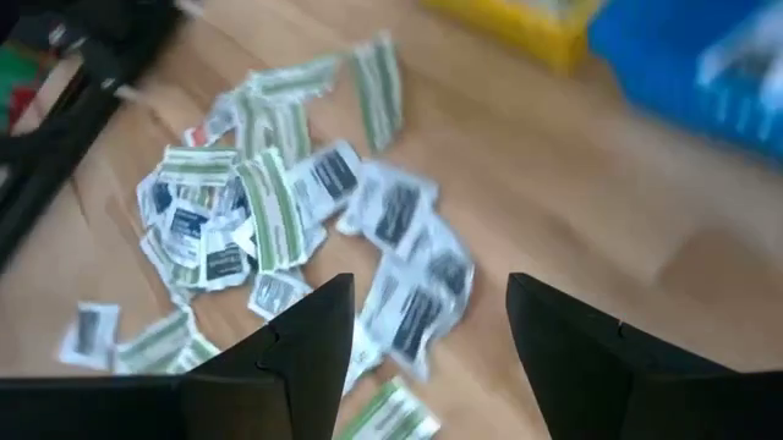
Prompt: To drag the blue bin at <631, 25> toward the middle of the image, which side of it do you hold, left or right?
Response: left

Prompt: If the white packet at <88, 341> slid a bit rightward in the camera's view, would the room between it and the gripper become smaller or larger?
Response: smaller

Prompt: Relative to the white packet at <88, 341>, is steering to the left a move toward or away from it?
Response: toward

